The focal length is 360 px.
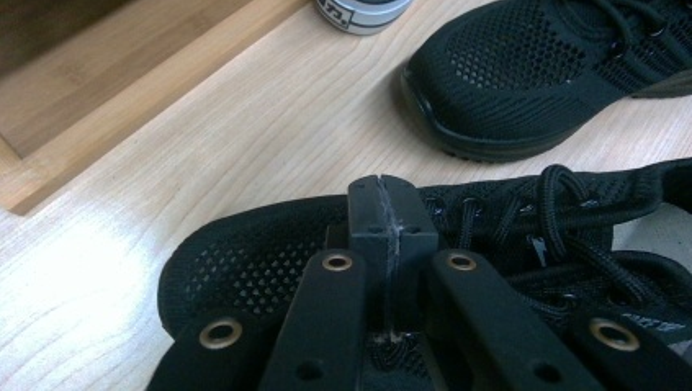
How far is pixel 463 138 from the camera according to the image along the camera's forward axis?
0.199 metres

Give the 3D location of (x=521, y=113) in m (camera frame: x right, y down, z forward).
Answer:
(0.094, -0.044, 0.190)

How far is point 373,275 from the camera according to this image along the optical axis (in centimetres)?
8.4

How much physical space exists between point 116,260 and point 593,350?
0.210m

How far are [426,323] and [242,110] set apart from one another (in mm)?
185

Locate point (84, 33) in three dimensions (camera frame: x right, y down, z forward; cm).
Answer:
(-16.9, -10.5, 22.7)

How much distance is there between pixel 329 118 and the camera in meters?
0.229

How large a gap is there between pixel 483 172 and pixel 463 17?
3.68 inches

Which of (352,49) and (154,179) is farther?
(352,49)

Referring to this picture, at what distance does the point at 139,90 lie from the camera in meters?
0.213

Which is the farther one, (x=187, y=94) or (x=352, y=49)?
(x=352, y=49)

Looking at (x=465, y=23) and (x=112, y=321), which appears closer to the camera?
(x=112, y=321)

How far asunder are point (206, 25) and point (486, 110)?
189mm

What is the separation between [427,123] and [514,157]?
65 millimetres

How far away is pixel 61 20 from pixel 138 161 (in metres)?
0.114

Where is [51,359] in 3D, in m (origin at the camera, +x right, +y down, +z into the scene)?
(-0.143, 0.080, 0.172)

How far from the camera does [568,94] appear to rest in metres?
0.190

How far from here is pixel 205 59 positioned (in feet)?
0.737

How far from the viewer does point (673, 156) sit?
24.5cm

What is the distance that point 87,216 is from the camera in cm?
19.5

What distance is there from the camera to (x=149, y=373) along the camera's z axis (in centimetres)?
17.4
